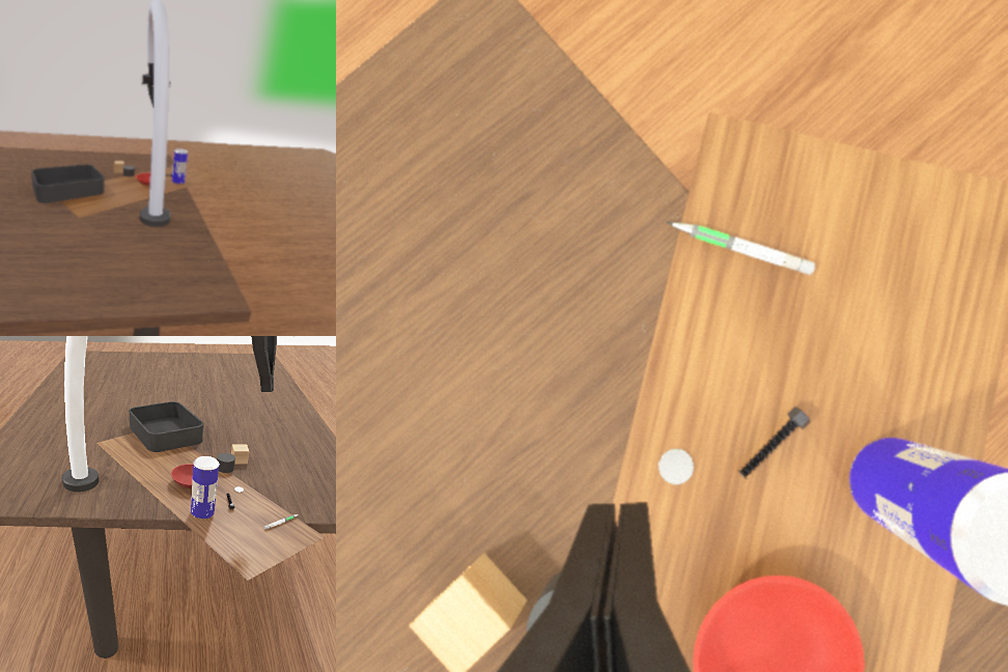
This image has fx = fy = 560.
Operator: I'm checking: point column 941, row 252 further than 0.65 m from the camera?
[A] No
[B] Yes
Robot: [A]
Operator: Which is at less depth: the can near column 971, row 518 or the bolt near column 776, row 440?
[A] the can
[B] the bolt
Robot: [A]
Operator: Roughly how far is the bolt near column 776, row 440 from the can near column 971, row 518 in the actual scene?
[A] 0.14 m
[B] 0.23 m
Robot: [A]
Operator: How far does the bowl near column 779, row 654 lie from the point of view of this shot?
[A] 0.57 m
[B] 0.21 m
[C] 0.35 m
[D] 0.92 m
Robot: [C]
